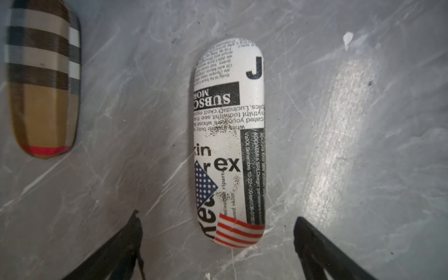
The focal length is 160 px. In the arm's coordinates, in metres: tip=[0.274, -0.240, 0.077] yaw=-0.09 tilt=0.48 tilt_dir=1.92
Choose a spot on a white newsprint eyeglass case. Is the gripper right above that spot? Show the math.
White newsprint eyeglass case: at (229, 136)
Spot straight below the gripper: (227, 205)
Gap right in the image ≈ 0.002 m
Gap up in the image ≈ 0.050 m
Image right, in the arm's axes = (cos(yaw), sin(yaw)) = (cos(-0.09), sin(-0.09)) = (0.996, -0.090)
Image up, in the arm's axes = (-sin(yaw), cos(yaw)) = (0.090, 0.996)
Move = gap right × image right + gap up × image up = 0.002 × (0.996, -0.090) + 0.050 × (0.090, 0.996) = (0.006, 0.050) m
Goal = tip + move = (0.274, -0.240) + (0.006, 0.050) = (0.280, -0.190) m
Distance to move = √(0.006² + 0.050²) = 0.050 m
Lined up (within 0.02 m)? 0.050 ≥ 0.02, so no
